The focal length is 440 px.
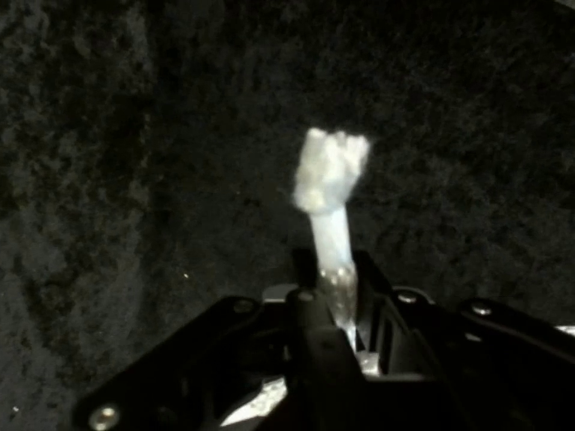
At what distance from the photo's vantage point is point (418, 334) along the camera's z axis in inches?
4.15

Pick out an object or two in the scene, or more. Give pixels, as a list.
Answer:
- cord (330, 173)

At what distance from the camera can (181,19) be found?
0.678 ft

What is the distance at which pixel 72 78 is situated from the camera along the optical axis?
207mm

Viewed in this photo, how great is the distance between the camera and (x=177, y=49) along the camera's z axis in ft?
0.68

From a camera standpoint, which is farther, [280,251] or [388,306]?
[280,251]

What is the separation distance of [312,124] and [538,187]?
0.330ft

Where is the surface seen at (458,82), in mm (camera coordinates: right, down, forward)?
(75, -59, 202)

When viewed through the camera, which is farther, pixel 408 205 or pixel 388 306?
pixel 408 205

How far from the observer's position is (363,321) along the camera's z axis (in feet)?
0.51

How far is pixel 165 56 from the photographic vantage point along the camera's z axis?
8.10 inches

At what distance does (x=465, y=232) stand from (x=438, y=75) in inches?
2.80

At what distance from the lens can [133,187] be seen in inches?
7.98

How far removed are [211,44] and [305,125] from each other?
0.06m

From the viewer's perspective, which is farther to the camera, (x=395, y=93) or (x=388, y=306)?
(x=395, y=93)

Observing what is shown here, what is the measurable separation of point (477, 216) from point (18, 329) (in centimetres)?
21.7

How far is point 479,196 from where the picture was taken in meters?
0.20

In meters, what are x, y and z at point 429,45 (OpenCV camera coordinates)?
(0.063, -0.076, 0.204)
